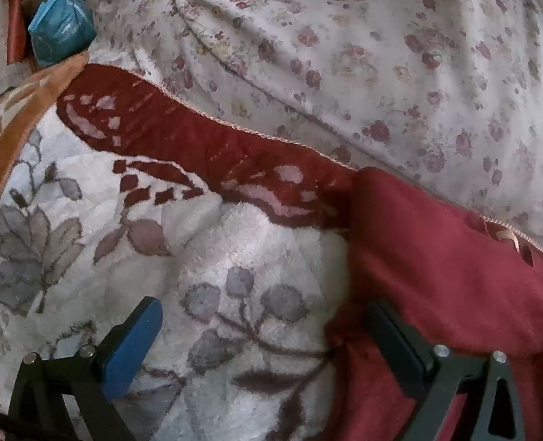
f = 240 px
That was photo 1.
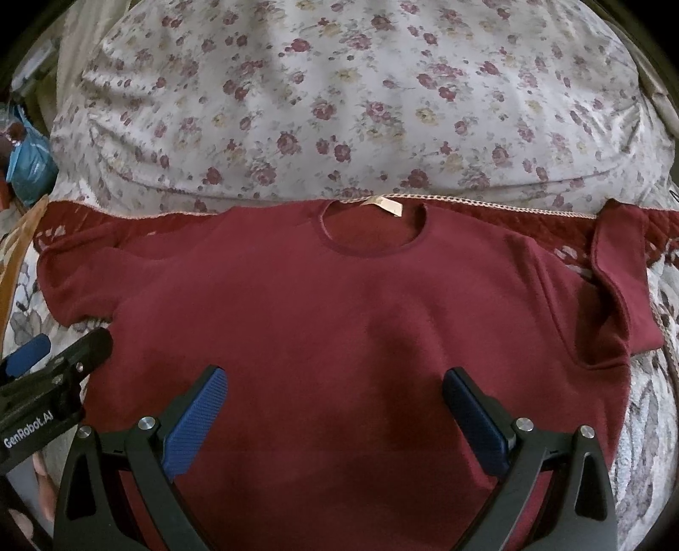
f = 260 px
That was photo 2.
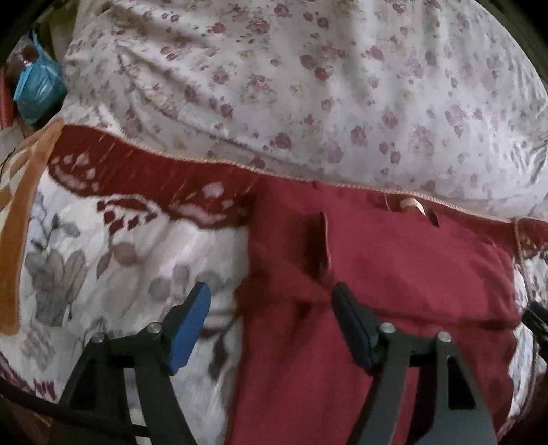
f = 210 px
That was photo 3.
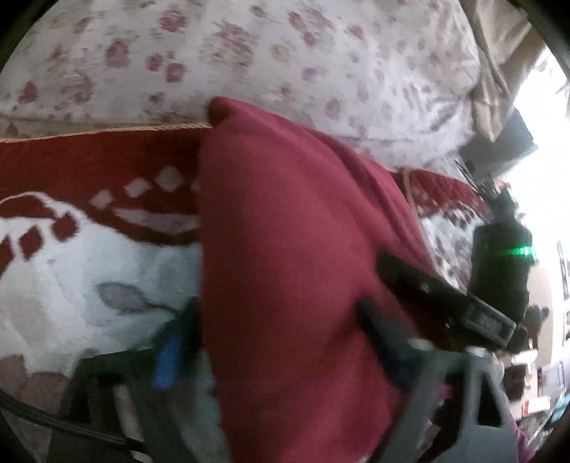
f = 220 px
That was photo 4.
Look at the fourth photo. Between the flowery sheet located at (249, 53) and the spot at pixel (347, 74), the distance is 0.138 m.
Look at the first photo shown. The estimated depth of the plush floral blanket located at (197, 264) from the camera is 0.142 m.
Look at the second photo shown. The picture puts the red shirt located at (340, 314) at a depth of 0.162 m.
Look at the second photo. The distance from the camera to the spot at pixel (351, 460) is 0.100 m.
